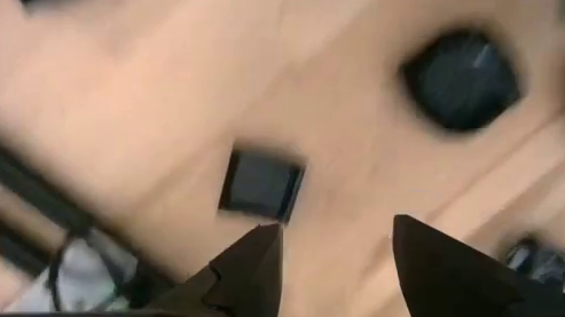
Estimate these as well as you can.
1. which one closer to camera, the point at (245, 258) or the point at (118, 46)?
It looks like the point at (245, 258) is nearer.
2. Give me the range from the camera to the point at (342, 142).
Approximately 12.4 inches.
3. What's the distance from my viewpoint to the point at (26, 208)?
About 11.8 inches.
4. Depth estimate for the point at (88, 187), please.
It's about 12.3 inches away.
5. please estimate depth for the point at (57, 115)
Roughly 11.5 inches from the viewpoint.
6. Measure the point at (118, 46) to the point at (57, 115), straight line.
2.9 inches or so.
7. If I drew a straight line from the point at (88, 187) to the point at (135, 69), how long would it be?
Around 4.2 inches.
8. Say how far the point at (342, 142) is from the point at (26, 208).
About 10.2 inches, straight-line.
